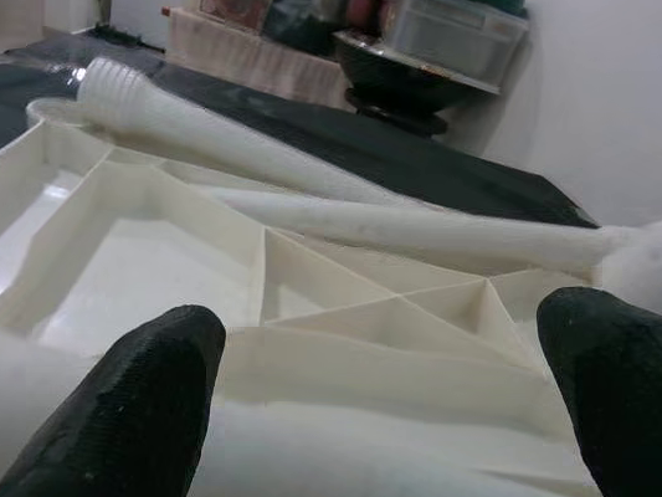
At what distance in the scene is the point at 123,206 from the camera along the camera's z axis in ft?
1.01

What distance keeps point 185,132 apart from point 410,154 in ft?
1.34

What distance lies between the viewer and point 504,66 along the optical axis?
3.477 feet

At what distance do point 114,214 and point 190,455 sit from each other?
0.813 feet

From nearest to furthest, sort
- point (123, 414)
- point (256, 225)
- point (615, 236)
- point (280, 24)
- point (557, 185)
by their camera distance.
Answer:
point (123, 414) → point (256, 225) → point (615, 236) → point (557, 185) → point (280, 24)

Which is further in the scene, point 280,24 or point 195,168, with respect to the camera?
point 280,24

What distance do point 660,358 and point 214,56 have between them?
1328 millimetres

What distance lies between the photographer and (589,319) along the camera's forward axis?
0.279 feet

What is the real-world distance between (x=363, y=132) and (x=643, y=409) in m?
0.68

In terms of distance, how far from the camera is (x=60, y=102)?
360 mm

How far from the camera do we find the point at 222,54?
4.127 feet

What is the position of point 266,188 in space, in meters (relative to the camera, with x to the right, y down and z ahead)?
(-0.044, -0.041, 0.351)

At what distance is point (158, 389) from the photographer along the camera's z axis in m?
0.07

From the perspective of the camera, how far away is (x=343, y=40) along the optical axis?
1.09 m

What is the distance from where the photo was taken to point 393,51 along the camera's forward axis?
41.21 inches

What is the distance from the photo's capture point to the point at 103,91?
1.134 feet

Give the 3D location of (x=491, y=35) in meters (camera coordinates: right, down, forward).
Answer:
(0.324, -0.431, 1.020)

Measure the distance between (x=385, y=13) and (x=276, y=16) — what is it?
275mm

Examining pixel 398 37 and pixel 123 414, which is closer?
pixel 123 414

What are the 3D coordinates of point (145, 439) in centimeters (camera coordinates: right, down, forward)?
(-2.5, 2.5, 6.7)

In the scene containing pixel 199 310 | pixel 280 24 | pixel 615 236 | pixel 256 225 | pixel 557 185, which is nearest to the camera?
pixel 199 310

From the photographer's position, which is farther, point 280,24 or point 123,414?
point 280,24
